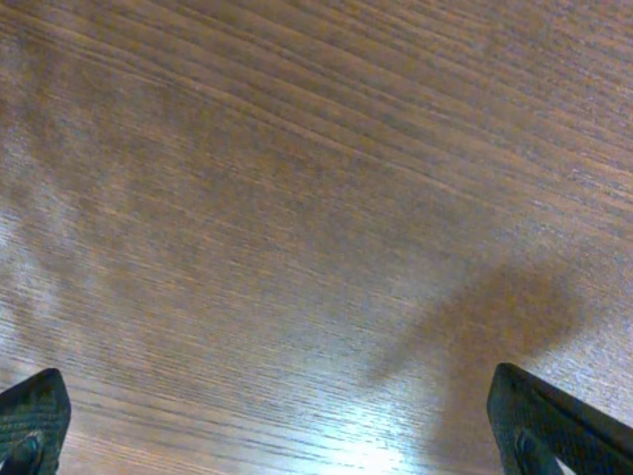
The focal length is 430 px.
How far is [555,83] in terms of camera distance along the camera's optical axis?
0.567 ft

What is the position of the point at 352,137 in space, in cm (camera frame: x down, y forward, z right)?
(-4.0, 17.3, 1.4)

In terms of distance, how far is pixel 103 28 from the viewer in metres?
0.154

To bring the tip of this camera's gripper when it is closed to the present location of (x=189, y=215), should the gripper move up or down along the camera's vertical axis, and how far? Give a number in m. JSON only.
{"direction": "up", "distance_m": 0.043}

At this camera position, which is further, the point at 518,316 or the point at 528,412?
the point at 518,316

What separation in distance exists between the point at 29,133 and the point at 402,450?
0.229 metres

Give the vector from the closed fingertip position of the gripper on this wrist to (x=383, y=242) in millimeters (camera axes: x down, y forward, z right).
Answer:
(-32, 93, 37)

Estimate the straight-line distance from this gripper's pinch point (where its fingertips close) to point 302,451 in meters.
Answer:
0.148

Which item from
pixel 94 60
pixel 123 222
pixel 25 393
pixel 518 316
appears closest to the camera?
pixel 25 393

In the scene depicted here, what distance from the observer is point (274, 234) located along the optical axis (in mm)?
183

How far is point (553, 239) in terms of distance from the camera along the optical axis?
0.193m

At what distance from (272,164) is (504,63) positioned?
0.097 meters

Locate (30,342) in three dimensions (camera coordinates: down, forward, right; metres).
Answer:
(0.050, 0.192, -0.136)

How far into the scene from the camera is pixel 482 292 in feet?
0.653

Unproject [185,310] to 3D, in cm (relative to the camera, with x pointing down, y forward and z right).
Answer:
(3.3, 19.2, -6.0)

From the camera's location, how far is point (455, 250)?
192 mm

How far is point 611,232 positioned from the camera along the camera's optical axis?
0.638ft

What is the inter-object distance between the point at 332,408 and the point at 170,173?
13.7 centimetres

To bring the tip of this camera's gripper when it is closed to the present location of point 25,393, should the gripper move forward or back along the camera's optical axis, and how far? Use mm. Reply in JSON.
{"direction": "back", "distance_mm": 19}

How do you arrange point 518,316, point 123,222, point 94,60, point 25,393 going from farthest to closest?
point 518,316, point 123,222, point 94,60, point 25,393

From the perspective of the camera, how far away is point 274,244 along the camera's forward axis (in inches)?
7.28

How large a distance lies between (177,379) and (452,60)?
185 mm

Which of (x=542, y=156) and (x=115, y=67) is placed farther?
(x=542, y=156)

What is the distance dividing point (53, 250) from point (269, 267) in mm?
95

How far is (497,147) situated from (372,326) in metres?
0.094

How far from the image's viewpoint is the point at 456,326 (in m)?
0.203

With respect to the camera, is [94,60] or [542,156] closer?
[94,60]
